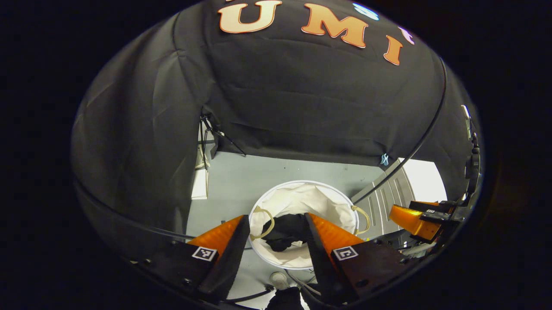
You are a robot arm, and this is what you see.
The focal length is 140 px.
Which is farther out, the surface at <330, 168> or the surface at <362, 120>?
surface at <330, 168>

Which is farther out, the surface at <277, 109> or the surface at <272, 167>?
surface at <272, 167>

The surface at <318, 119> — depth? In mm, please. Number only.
842

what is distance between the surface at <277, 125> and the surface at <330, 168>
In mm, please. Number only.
625

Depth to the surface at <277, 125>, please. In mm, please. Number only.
925

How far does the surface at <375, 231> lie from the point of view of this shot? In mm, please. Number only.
558

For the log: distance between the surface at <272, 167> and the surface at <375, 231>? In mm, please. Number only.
935

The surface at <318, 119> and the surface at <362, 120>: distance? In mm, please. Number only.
303

